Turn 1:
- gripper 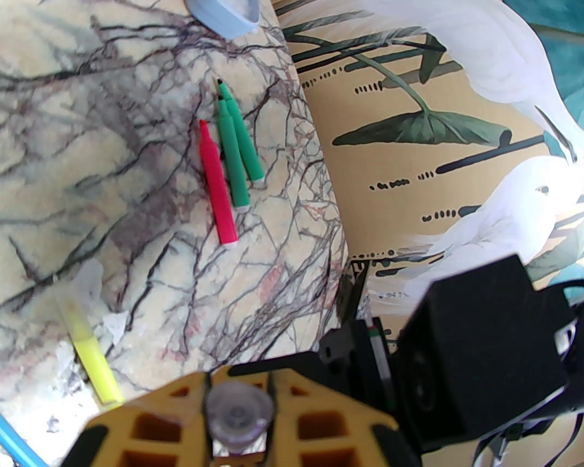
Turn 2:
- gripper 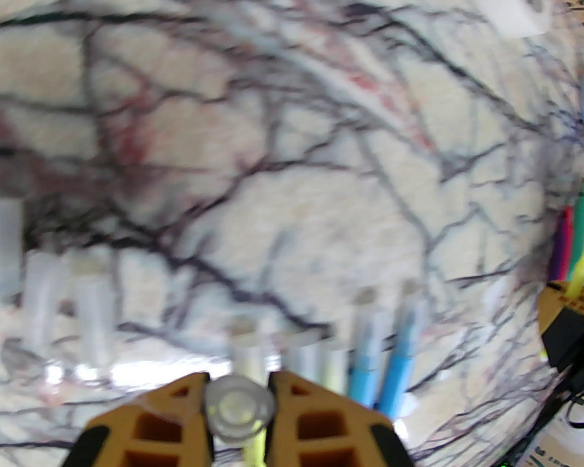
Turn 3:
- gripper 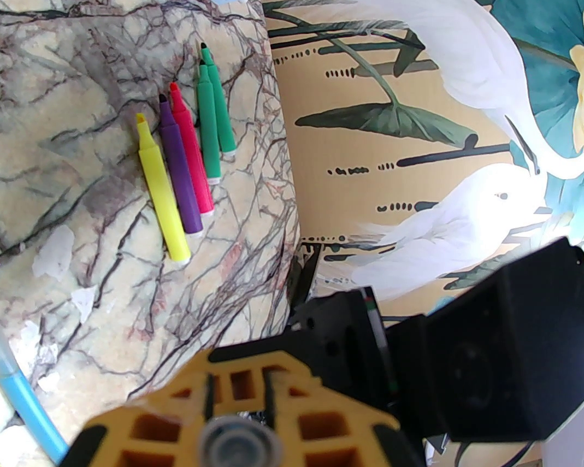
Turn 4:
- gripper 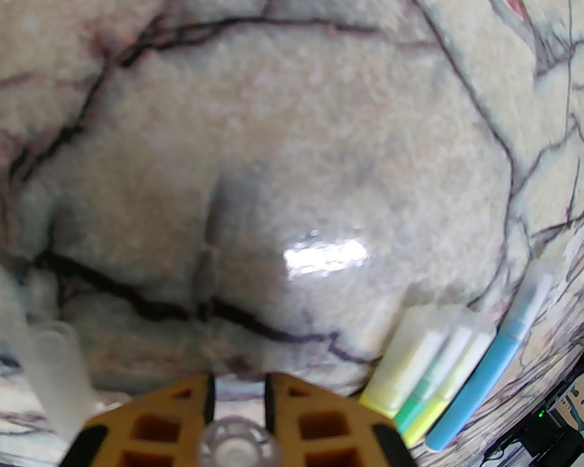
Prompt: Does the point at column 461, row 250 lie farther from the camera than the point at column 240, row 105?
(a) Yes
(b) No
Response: a

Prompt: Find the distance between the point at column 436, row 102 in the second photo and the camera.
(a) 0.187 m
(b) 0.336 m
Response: a

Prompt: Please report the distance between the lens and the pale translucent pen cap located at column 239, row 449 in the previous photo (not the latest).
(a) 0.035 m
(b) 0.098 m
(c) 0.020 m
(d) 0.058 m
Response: d

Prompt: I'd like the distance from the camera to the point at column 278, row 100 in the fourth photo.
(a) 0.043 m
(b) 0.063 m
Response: b

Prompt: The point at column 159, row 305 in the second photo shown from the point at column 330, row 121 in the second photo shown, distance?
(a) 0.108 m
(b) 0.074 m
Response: a

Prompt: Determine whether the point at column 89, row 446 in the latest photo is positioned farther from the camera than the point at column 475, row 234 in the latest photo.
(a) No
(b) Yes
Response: a

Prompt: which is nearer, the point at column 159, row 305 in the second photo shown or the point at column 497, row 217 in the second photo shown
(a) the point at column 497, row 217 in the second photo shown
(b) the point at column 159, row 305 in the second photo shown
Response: b

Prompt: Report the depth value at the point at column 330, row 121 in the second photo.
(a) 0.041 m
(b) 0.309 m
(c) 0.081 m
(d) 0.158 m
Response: d

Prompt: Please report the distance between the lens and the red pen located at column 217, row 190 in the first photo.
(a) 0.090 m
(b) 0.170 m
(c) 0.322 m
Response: c

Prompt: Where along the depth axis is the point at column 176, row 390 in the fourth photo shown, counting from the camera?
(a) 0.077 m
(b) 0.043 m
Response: a

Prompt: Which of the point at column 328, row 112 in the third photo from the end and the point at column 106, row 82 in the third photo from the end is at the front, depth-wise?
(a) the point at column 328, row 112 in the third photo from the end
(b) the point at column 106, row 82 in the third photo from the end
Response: b

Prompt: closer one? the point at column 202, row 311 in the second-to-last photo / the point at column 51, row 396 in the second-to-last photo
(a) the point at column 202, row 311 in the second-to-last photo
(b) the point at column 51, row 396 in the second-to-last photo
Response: b

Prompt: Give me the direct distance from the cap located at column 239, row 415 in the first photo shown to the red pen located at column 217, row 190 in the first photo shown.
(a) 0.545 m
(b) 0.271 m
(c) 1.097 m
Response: b

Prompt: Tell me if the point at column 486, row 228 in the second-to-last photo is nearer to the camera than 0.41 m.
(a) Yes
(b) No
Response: b

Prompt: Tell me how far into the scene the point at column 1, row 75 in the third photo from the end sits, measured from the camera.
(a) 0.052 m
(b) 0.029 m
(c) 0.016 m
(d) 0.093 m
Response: d

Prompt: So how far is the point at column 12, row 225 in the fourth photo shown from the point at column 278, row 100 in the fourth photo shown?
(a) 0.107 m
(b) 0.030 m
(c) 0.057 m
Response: c

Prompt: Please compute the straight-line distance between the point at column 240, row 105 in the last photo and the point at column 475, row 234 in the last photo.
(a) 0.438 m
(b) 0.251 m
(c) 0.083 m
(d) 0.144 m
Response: c

